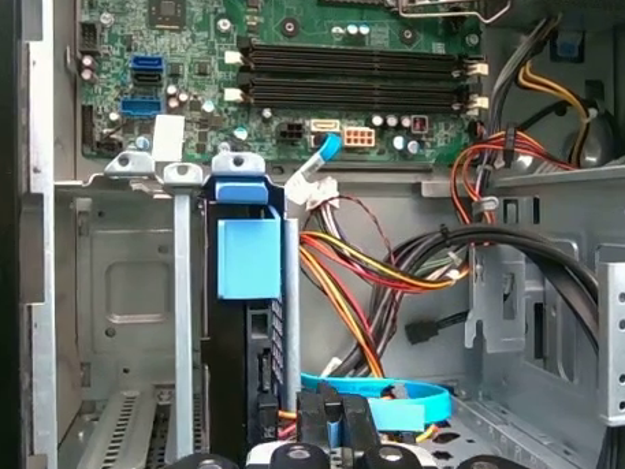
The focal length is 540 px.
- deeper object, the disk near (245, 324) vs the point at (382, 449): The disk near (245, 324).
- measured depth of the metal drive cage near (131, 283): 31.8 centimeters.
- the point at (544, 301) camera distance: 36.3 centimeters.
